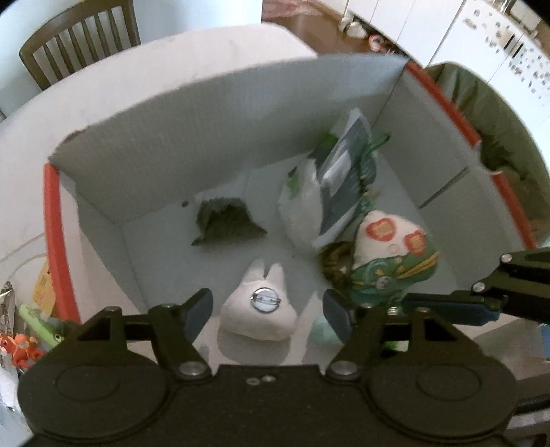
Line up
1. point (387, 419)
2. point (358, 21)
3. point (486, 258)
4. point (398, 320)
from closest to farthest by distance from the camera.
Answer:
point (387, 419) < point (398, 320) < point (486, 258) < point (358, 21)

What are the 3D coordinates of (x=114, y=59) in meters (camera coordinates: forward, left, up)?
(0.259, 0.240, 0.260)

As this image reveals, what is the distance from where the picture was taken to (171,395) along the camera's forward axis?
0.049m

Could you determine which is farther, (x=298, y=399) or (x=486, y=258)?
(x=486, y=258)

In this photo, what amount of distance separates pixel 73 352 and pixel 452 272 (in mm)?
278

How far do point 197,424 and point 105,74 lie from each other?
1.318ft

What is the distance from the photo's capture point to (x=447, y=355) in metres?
0.056

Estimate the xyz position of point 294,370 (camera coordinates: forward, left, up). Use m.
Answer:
(0.059, -0.005, -0.035)

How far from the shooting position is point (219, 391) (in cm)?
5.2

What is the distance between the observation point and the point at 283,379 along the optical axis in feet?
0.184

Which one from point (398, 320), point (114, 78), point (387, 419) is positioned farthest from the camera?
point (114, 78)

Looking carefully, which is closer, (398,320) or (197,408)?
(197,408)

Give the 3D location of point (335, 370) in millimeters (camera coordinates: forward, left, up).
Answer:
(58, -16, -36)

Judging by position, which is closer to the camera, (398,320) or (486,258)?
(398,320)

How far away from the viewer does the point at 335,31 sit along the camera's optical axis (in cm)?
152.1

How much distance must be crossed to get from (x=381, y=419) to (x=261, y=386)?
30 millimetres

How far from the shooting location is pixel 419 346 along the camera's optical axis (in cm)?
6.3

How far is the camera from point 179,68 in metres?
0.256

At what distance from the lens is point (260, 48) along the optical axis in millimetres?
278

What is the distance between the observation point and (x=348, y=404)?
4.7cm

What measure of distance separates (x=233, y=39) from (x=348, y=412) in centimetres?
40.1

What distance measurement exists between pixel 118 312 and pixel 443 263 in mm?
258

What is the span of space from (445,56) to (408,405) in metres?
1.880
